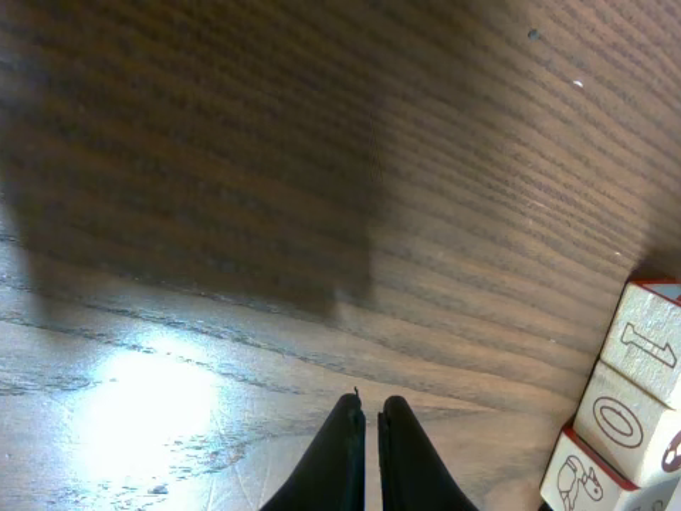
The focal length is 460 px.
Q1. The animal drawing at 579,483 is how far from the camera?
A1. Roughly 6.3 inches from the viewpoint.

Q2. From the camera, how far is the spot at pixel 166,403?
A2. Approximately 4.2 inches.

Q3. Distance from the football at 641,427 to the animal drawing at 579,483?
A3. The distance is about 1.4 inches.

